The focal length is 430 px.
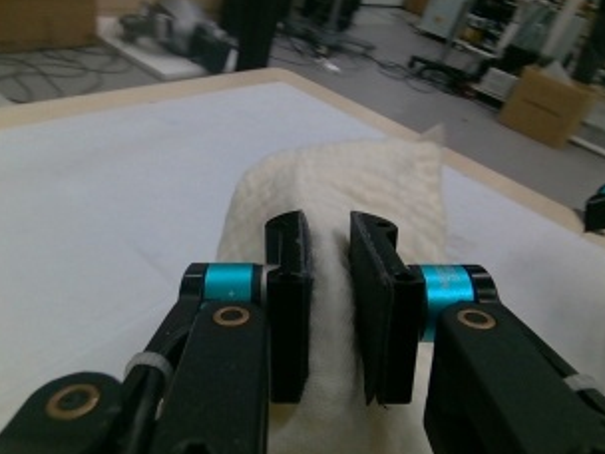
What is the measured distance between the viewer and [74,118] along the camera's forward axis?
13.75 inches

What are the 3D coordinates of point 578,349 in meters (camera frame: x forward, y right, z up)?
(0.280, 0.175, -0.078)

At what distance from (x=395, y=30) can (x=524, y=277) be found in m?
4.607

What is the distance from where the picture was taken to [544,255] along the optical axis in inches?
14.36

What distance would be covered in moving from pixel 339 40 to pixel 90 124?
3.225 m

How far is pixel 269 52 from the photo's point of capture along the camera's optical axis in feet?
4.493

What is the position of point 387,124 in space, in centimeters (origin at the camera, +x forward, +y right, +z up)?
(52.5, 10.1, 12.3)

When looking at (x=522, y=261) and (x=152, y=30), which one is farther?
(x=152, y=30)

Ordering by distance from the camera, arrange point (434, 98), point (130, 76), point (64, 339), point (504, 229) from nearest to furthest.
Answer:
point (64, 339) → point (504, 229) → point (130, 76) → point (434, 98)

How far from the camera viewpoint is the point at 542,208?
0.463 m

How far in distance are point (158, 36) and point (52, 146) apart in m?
2.259

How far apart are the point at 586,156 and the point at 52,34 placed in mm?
3162

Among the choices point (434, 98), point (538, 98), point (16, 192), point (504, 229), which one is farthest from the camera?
point (434, 98)

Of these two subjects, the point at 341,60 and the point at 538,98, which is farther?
the point at 341,60

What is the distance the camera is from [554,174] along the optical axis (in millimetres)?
2420

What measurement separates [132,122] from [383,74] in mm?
3066

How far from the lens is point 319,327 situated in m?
0.090

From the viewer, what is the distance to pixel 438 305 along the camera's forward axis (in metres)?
0.080

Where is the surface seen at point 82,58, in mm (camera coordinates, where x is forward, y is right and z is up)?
(2065, -1077, 824)

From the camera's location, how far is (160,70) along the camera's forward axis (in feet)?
6.859

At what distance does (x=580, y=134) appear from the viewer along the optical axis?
10.243ft

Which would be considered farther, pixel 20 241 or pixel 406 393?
pixel 20 241

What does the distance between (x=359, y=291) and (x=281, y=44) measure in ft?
10.777
